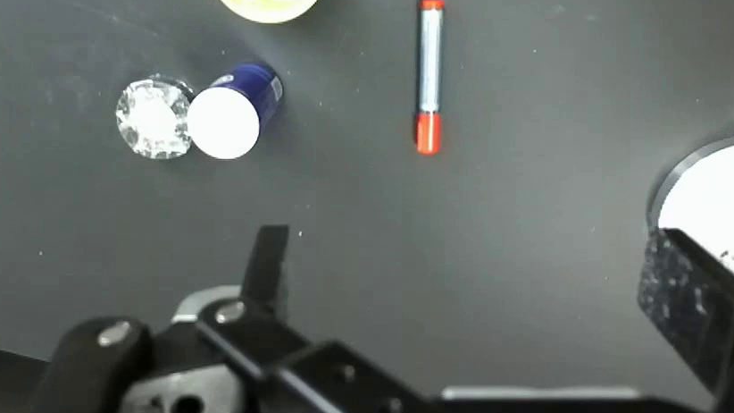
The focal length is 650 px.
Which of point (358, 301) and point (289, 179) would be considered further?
point (358, 301)

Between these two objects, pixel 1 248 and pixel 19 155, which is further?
pixel 1 248

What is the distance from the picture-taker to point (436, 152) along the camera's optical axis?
580 millimetres

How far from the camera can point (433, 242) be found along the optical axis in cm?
61.8

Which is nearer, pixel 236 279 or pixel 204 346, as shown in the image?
pixel 204 346

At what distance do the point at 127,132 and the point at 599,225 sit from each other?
429mm

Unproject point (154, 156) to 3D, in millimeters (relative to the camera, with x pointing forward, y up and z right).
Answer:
(569, 44, -186)

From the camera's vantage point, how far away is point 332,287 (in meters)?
0.64

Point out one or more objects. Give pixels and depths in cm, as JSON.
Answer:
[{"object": "blue can", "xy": [234, 114], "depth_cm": 46.3}, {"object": "marker", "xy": [429, 74], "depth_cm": 54.0}]

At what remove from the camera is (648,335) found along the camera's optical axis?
651 mm

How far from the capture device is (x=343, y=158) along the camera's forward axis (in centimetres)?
58.7

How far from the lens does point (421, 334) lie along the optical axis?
2.170 ft

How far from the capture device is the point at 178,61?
0.56m

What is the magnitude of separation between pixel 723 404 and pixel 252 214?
547 millimetres

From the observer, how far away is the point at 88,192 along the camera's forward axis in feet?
2.00

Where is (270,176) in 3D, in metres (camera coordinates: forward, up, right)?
(0.597, 0.028, -0.089)

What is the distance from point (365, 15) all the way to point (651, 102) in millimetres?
251

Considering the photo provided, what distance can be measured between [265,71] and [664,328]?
0.43 meters
